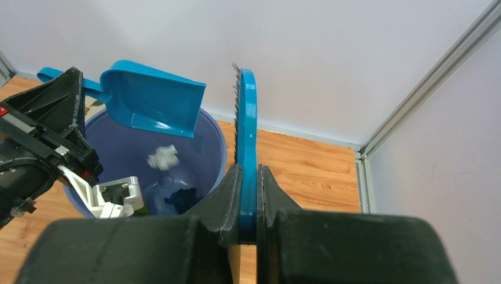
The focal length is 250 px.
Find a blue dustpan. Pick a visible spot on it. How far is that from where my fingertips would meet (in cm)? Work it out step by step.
Where the fingertips would meet: at (237, 171), depth ≈ 14.9 cm
Blue dustpan: at (150, 97), depth ≈ 32.4 cm
Ahead = object depth - fingertip depth = 32.4 - 14.9 = 17.5 cm
Right of the fingertips ≈ -11.9 cm
Down from the fingertips ≈ -7.3 cm
Straight-line distance = √(ahead² + right² + down²) = √(17.5² + (-11.9)² + (-7.3)²) = 22.4 cm
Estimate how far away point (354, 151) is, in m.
0.805
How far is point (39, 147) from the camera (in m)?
0.222
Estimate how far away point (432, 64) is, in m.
0.570
